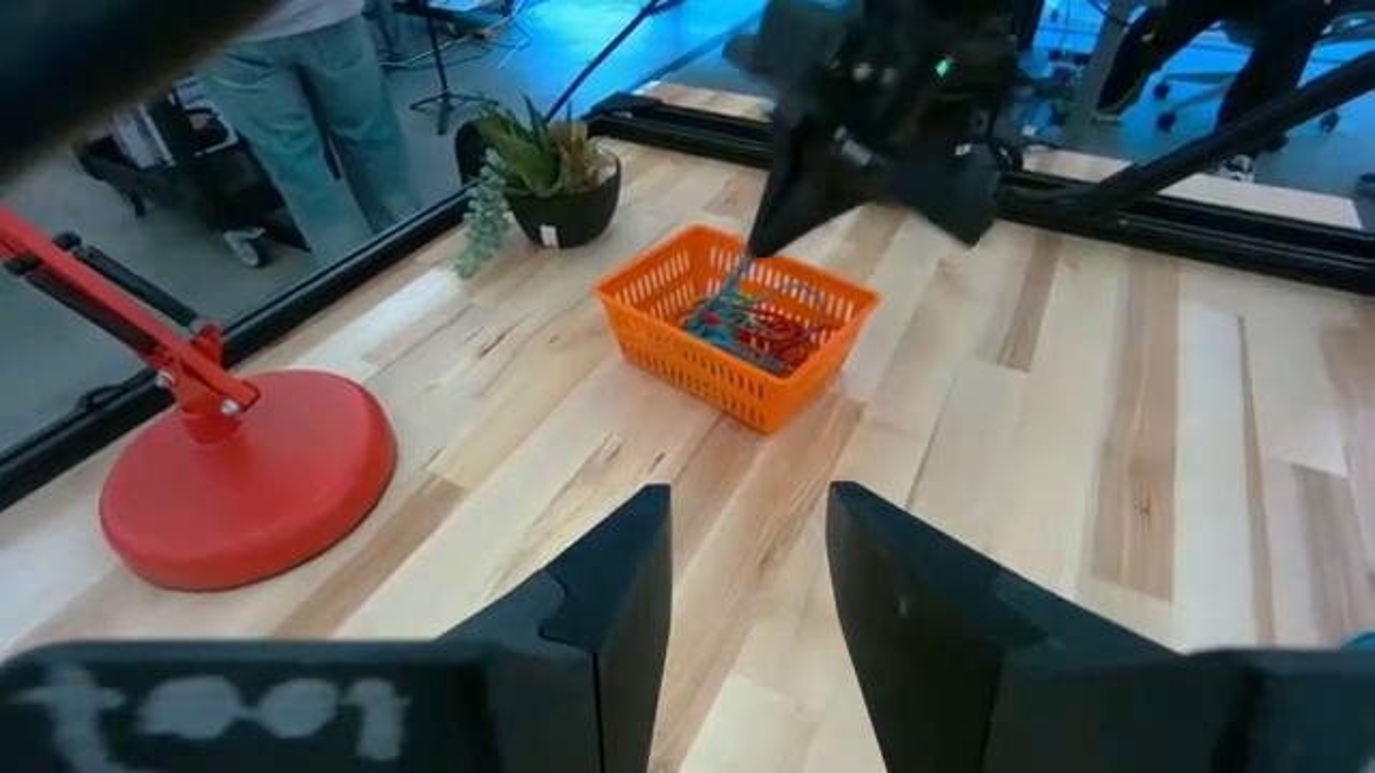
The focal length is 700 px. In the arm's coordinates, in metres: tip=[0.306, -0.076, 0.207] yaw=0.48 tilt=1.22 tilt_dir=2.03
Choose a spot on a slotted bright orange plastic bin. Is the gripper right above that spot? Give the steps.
Slotted bright orange plastic bin: pixel (679, 271)
Going straight down, the gripper lands: below the picture
Gap right in the picture: about -0.012 m
Gap up in the picture: about 0.376 m
Picture right, in the arm's axes = (cos(yaw), sin(yaw)) = (cos(0.48), sin(0.48)) = (0.887, 0.462)
Picture up, in the arm's axes = (-sin(yaw), cos(yaw)) = (-0.462, 0.887)
Move = gap right * picture right + gap up * picture up = -0.012 * (0.887, 0.462) + 0.376 * (-0.462, 0.887) = (-0.184, 0.328) m
Target = tip + move = (0.306, -0.076) + (-0.184, 0.328) = (0.122, 0.252) m
Length of the move = sqrt((-0.184)^2 + 0.328^2) = 0.376 m
Lined up (within 0.02 m)? 0.376 >= 0.02, so no
